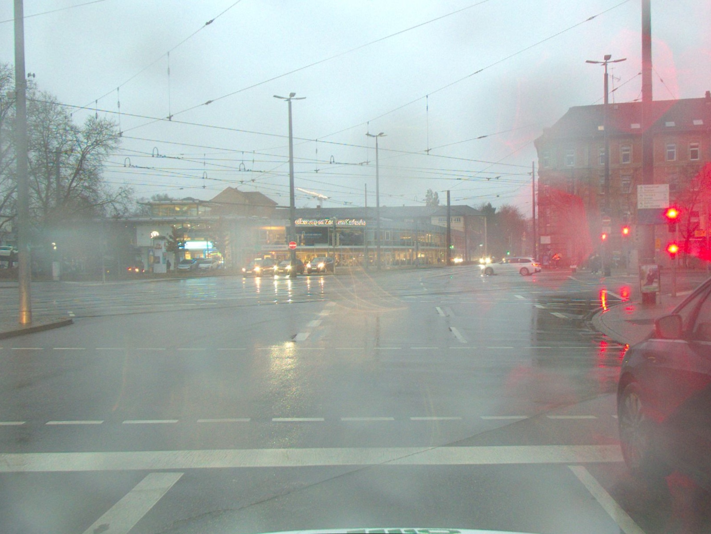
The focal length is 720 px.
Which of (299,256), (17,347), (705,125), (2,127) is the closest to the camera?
(705,125)

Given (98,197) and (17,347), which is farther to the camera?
(98,197)

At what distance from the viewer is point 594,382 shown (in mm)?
48763

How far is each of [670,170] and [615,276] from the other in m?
40.7

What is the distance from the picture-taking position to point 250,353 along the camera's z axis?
1210 cm

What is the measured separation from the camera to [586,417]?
7.21 m

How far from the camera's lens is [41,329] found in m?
15.3

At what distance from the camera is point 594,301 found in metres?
49.0

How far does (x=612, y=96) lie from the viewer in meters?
10.3

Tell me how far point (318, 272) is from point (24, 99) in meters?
41.9

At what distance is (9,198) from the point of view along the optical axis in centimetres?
6945

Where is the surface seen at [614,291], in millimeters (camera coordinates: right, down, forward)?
(17646, 1583, 48568)

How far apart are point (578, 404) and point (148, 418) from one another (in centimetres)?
454

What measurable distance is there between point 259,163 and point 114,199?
30599mm

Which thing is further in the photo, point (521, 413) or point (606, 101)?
point (606, 101)

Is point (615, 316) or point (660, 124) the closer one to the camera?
point (660, 124)

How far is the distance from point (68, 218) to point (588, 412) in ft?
262

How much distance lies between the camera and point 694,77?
32.5 feet

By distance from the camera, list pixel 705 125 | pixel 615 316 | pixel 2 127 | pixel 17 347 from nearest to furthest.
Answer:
pixel 705 125
pixel 17 347
pixel 615 316
pixel 2 127

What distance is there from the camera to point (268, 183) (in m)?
56.4

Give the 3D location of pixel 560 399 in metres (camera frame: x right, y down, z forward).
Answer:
(2.33, 1.44, 8.14)

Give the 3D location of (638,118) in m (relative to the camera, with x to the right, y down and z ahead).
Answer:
(4.06, -2.03, 10.22)

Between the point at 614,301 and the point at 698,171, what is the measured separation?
40.7 meters
